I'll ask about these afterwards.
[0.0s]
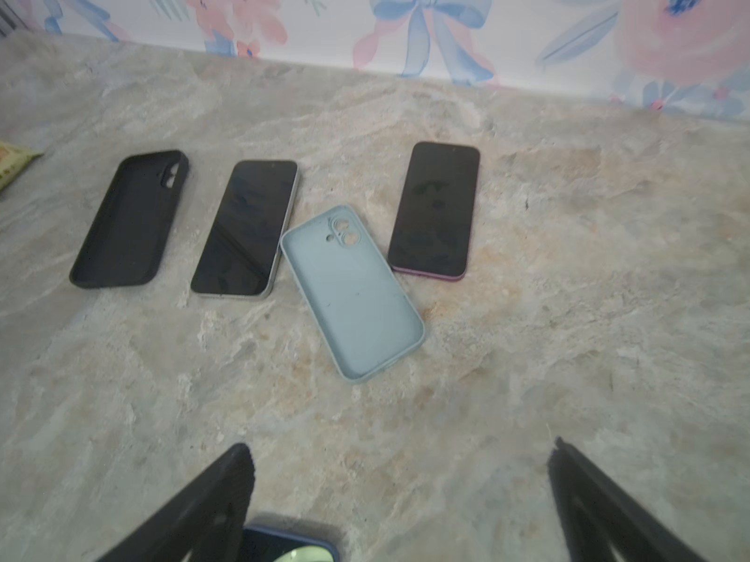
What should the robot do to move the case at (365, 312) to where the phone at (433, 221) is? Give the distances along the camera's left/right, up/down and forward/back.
0.061 meters right, 0.078 meters up, 0.030 meters forward
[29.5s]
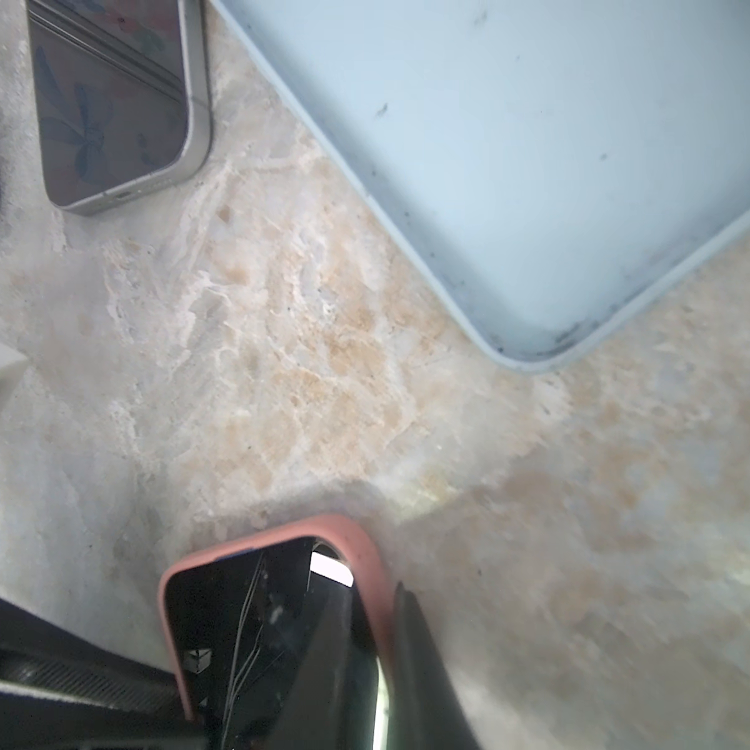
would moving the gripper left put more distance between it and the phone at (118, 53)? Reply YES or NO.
NO
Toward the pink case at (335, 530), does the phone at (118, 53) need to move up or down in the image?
down
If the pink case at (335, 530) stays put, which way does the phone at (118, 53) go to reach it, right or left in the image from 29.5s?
right
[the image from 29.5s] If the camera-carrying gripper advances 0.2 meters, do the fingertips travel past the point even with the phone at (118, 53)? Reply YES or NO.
YES
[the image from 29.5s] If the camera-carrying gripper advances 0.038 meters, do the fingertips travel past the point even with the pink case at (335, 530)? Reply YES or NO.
YES
